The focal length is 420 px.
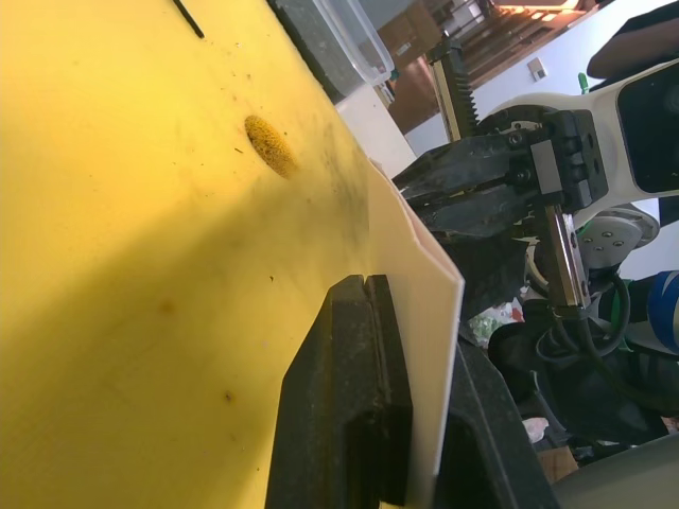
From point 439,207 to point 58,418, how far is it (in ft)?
0.363

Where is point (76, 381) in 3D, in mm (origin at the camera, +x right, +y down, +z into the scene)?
(-66, 32, 106)

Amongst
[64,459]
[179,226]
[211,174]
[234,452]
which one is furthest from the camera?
[211,174]

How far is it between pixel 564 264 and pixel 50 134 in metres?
0.184

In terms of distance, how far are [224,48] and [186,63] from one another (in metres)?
0.050

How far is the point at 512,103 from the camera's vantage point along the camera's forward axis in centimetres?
17.2

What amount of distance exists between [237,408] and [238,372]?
1.3cm

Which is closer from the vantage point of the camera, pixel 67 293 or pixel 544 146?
pixel 67 293

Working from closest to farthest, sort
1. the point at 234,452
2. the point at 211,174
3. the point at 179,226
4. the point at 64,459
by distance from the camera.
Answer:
the point at 64,459
the point at 234,452
the point at 179,226
the point at 211,174

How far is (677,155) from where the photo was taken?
14.0 cm

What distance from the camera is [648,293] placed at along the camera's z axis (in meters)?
0.298

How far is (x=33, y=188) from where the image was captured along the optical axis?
0.118 meters

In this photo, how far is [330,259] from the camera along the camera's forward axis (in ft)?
0.794

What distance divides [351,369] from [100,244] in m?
0.101

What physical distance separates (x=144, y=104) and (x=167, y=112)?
0.010 metres

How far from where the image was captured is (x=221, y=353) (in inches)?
5.78

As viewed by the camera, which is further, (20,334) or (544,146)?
(544,146)

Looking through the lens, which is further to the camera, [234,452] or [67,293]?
[234,452]

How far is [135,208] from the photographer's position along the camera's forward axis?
144 mm

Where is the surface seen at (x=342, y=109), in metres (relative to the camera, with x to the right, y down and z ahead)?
(0.004, -0.153, 0.439)

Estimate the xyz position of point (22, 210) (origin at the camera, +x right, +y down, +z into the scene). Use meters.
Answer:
(-0.086, -0.012, 0.113)

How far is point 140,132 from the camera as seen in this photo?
16.2cm

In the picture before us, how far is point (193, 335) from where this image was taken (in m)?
0.140
